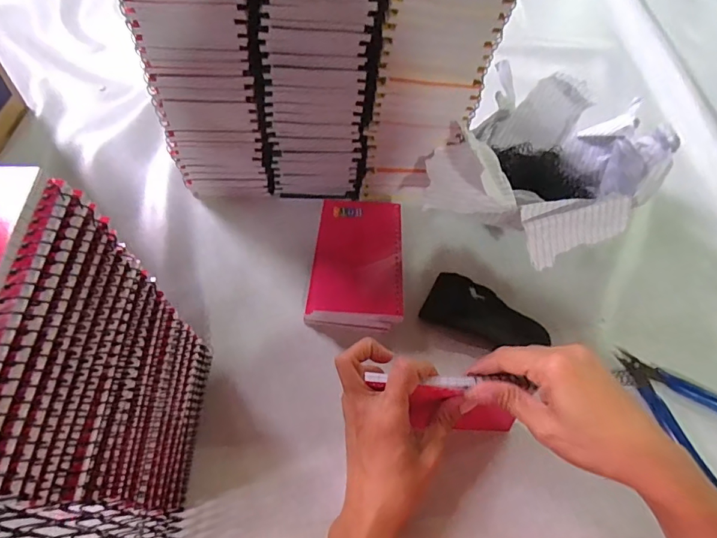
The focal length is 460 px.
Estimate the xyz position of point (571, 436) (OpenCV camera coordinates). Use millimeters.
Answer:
(130, 103, 281)

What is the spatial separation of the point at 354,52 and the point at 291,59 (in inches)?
2.07

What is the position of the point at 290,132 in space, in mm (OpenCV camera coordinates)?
(-65, -131, 440)

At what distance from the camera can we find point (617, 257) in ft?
1.639

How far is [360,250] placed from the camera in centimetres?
44.6

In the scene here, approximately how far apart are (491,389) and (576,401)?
0.057 metres

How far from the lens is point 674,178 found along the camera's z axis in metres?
0.577

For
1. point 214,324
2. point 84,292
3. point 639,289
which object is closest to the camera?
point 84,292

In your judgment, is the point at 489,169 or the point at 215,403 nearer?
the point at 215,403

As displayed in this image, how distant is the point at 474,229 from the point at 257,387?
0.285 metres

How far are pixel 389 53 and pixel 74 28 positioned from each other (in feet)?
1.775

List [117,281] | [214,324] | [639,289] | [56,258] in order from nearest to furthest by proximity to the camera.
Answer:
1. [56,258]
2. [117,281]
3. [214,324]
4. [639,289]

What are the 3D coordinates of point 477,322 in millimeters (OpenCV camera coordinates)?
(114, 51, 441)

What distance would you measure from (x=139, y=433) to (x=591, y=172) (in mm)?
515

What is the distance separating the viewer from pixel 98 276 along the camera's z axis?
0.230 meters

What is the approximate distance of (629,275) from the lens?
0.489m

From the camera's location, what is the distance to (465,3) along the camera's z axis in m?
0.333

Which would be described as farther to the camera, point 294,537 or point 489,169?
point 489,169

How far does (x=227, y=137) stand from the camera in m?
0.439

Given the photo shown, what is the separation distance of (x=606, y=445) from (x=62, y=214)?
313 millimetres

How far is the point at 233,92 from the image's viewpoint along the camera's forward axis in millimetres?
400

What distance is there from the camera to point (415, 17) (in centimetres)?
34.1
